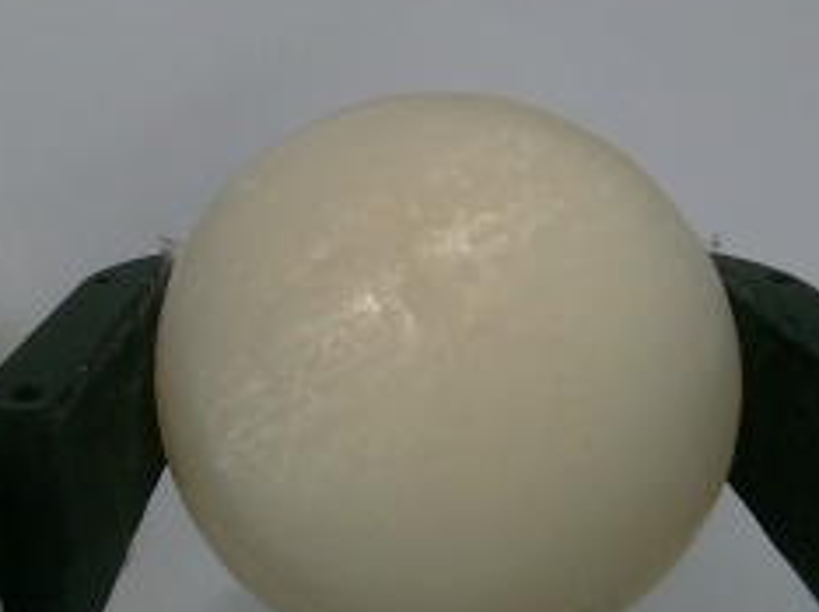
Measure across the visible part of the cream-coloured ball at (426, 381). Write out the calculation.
Real size: about 6.0 cm
Endpoints: (159, 381), (736, 381)
Size in the image = 736 - 159 = 577 px
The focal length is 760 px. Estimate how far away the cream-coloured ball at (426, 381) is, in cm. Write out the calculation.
Depth = focal length * real size / size in the image = 760 * 6.0 / 577 = 7.9 cm
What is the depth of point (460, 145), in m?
0.081
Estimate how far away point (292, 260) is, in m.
0.077
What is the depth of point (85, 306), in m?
0.083
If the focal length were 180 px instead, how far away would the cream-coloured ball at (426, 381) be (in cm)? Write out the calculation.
Depth = focal length * real size / size in the image = 180 * 6.0 / 577 = 1.9 cm
